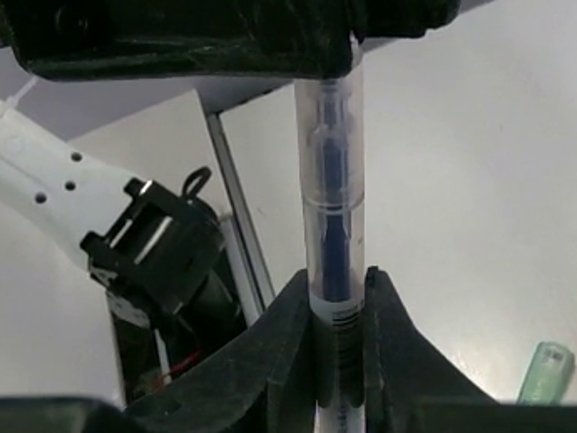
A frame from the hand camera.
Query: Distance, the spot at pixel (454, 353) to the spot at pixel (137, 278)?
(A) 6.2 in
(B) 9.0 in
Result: B
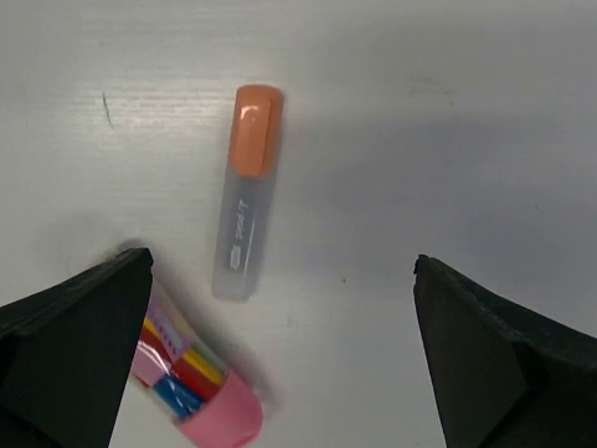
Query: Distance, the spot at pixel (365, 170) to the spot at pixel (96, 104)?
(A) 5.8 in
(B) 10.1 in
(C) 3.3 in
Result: A
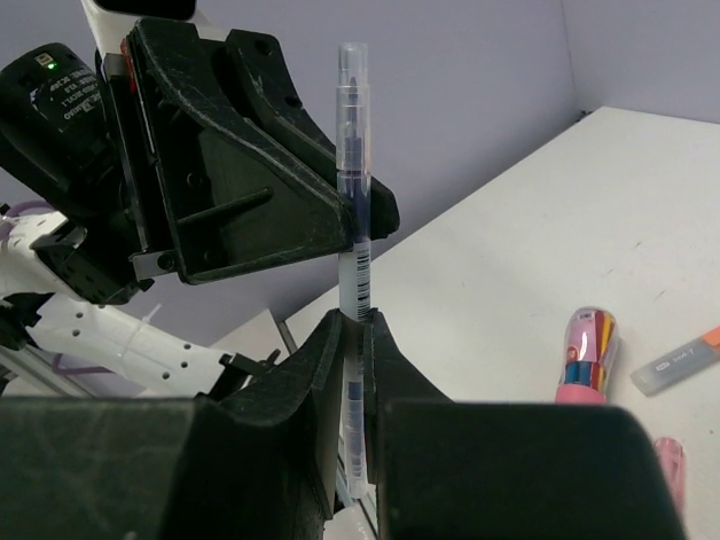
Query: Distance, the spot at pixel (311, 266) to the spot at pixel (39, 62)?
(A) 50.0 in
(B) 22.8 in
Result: B
